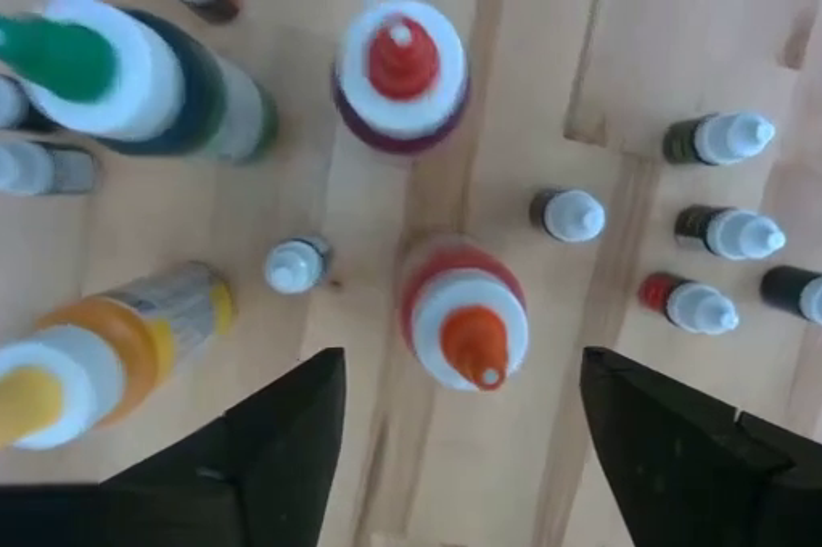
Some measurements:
If a robot asked for the rightmost of the orange-tipped bottle near (462, 296) and the yellow bottle near (61, 383) picked the orange-tipped bottle near (462, 296), did it make a mistake? no
If the arm adds an item to the left end of the row formed by the orange-tipped bottle near (462, 296) and the yellow bottle near (61, 383), which one does it go next to, the yellow bottle near (61, 383) or the orange-tipped bottle near (462, 296)? the yellow bottle
Suppose the image is rotated 180 degrees. Which of the yellow bottle near (61, 383) or the orange-tipped bottle near (462, 296) would end up nearer the bottom edge? the orange-tipped bottle
